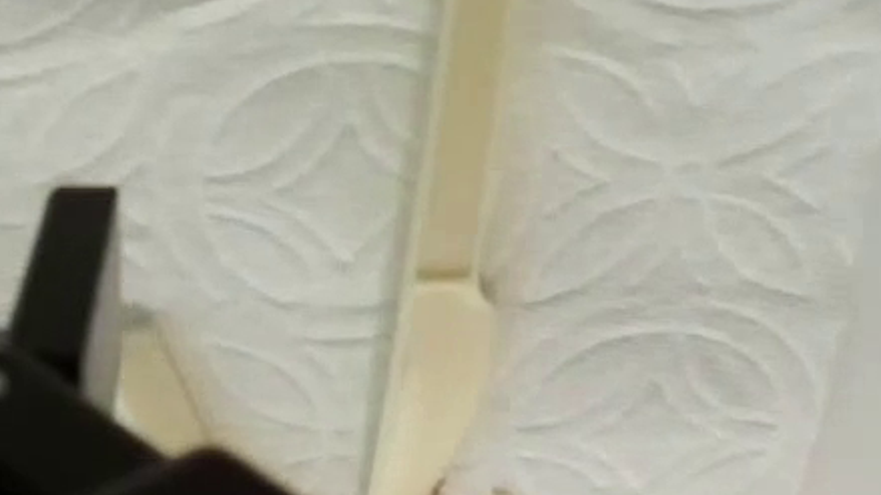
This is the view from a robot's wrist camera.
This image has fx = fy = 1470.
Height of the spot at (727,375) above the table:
0 millimeters
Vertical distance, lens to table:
183 millimeters
